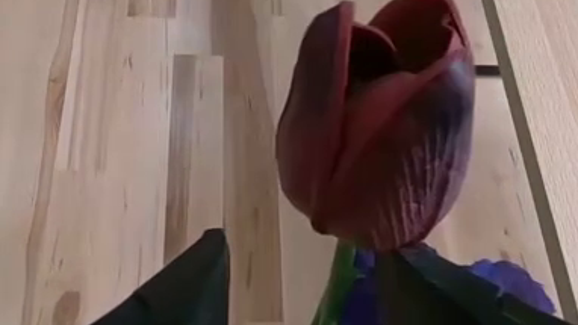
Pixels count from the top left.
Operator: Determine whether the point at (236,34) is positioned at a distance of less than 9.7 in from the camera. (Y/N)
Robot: N.
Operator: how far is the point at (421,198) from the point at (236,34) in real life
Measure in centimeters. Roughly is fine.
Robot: Just about 39 cm.
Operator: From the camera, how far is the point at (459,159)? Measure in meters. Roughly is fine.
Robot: About 0.09 m.
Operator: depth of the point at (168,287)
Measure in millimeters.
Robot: The depth is 75 mm.
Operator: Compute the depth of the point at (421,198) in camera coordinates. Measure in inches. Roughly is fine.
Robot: I'd estimate 3 in.
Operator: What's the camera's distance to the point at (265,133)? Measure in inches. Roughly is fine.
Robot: That's 16 in.
